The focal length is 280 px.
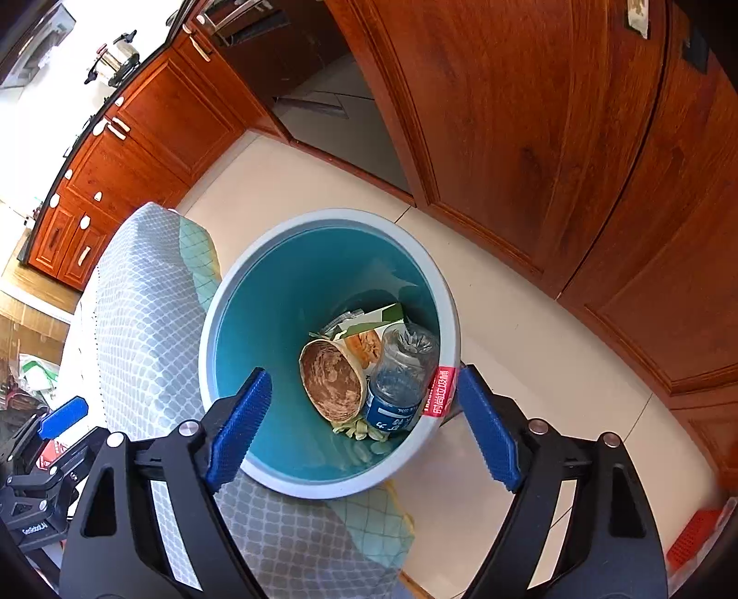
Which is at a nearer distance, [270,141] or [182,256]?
[182,256]

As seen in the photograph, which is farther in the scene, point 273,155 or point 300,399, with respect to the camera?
point 273,155

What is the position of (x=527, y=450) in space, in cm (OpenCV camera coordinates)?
(4.7, 4.4, 6.3)

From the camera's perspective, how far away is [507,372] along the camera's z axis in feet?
1.695

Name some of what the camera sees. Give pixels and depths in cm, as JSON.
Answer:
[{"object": "brown paper bowl", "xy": [330, 384], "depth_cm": 35.6}, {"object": "teal trash bin", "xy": [285, 285], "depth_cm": 30.3}, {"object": "plastic bottle", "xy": [399, 378], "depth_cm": 28.2}]

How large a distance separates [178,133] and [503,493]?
171.1 centimetres

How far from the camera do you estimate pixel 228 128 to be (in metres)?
1.093

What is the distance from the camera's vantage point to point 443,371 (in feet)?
0.522

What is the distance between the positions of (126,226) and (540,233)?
674mm

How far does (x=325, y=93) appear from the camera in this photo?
453mm

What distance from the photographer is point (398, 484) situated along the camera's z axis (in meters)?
0.515

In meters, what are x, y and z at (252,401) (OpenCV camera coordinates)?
(-0.041, 0.038, 0.093)

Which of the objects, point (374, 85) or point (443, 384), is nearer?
point (443, 384)

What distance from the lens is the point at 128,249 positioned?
301 millimetres

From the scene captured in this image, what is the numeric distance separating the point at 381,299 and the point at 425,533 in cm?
53.4

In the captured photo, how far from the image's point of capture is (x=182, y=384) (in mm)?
210

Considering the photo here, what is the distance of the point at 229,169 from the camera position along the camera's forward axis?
1.208 meters

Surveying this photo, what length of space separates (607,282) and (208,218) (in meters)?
1.372
